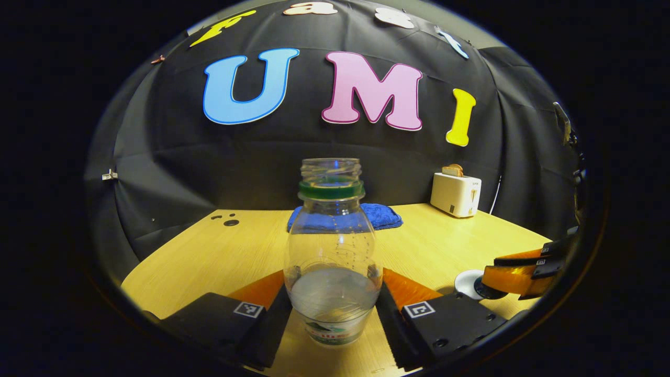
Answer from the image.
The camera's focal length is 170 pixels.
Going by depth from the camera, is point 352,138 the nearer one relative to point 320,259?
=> nope
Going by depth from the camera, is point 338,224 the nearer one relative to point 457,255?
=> yep
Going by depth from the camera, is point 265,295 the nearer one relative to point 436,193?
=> yep
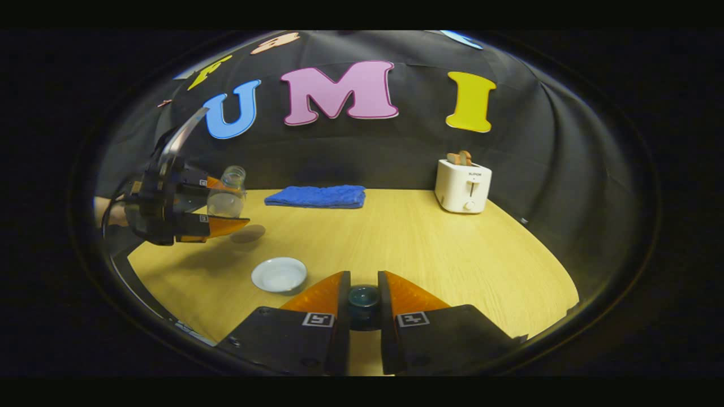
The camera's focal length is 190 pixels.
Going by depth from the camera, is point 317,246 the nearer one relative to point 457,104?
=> yep
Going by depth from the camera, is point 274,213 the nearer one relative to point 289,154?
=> yep
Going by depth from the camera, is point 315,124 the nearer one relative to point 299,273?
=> nope
